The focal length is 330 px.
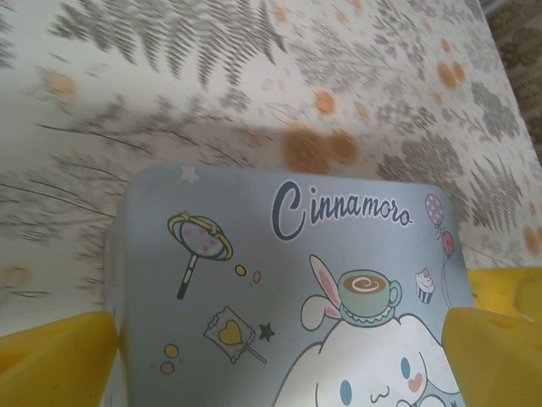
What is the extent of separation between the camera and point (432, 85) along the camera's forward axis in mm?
381

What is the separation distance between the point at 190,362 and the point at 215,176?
5.7 cm

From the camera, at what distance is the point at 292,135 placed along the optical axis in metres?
0.239

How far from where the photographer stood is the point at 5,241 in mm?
135

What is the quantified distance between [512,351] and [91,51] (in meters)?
0.214

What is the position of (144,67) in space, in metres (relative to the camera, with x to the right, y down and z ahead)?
(-0.075, -0.079, 0.189)

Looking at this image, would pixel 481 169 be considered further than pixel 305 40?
Yes

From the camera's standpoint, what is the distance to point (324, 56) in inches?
11.17

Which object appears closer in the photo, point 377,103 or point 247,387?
point 247,387

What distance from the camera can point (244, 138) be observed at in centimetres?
21.6

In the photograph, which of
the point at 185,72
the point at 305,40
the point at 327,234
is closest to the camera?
the point at 327,234

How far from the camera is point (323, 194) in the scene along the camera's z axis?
135mm

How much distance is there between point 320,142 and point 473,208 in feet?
0.720

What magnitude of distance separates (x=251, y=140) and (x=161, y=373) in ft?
0.518

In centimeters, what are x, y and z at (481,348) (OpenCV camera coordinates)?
(5.0, 3.5, 7.9)

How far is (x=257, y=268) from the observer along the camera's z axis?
0.110m

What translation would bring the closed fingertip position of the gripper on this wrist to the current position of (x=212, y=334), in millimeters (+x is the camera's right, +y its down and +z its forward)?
(-20, 4, 3)

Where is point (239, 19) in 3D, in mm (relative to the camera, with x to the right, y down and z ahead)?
(-25, -135, 240)

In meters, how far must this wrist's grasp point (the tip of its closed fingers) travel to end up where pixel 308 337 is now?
0.027

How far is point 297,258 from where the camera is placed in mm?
120

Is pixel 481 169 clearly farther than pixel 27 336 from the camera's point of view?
Yes

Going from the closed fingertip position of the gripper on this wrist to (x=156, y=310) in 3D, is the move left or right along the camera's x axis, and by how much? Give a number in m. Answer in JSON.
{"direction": "left", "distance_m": 0.034}

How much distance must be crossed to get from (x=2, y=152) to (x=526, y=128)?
652mm

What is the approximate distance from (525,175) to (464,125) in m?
0.154

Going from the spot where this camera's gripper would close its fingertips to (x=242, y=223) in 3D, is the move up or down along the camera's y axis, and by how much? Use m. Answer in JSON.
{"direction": "up", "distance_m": 0.028}

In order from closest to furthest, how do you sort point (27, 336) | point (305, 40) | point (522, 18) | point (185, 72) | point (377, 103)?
point (27, 336) < point (185, 72) < point (305, 40) < point (377, 103) < point (522, 18)

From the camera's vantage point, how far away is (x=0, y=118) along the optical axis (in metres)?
0.145
